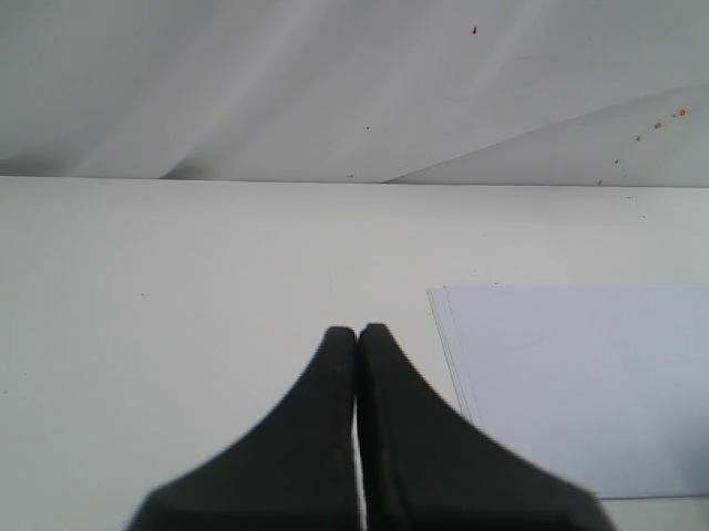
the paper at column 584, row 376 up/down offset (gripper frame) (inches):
7 down
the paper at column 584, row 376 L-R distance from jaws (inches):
7 to the right
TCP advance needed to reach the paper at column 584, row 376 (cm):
25
